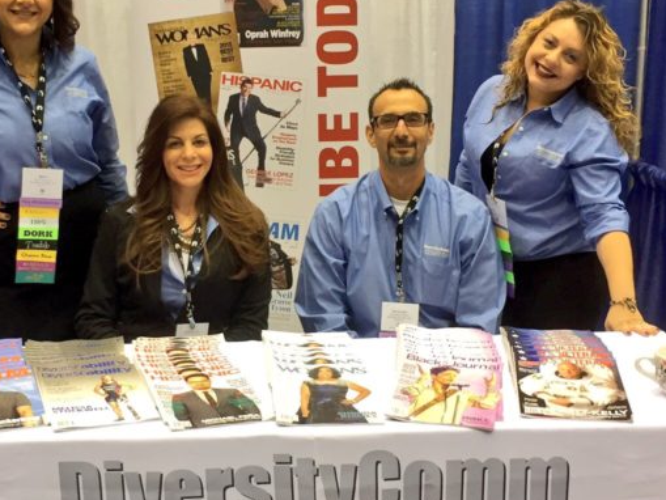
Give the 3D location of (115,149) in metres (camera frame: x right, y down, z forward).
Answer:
(-0.62, -0.29, 2.87)

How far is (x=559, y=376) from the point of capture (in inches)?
71.9

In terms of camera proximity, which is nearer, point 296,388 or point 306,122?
point 296,388

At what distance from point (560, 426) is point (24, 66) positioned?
171cm

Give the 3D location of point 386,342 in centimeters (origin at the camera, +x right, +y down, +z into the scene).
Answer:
(10, 18, 203)

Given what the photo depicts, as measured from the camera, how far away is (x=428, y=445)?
1.66m

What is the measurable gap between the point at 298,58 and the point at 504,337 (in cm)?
206

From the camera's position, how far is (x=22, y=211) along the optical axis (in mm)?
2543

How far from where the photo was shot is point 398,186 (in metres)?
2.29

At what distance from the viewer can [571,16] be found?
2.57 meters

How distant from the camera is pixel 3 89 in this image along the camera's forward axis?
2.59m

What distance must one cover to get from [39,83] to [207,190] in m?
0.67

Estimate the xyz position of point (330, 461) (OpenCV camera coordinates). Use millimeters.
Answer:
(-6, 341, 1651)

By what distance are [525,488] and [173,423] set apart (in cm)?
58

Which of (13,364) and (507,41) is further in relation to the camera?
(507,41)

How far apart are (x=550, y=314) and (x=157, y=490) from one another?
4.82 feet

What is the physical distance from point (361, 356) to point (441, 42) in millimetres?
2210

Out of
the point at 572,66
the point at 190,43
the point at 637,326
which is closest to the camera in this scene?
the point at 637,326

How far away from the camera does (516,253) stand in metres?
2.75

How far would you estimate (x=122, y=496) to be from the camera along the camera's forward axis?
1617 millimetres

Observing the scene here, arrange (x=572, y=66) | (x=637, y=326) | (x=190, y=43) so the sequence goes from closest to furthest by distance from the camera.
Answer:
1. (x=637, y=326)
2. (x=572, y=66)
3. (x=190, y=43)

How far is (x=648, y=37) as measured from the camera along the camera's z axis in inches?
156

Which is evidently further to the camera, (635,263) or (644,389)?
(635,263)
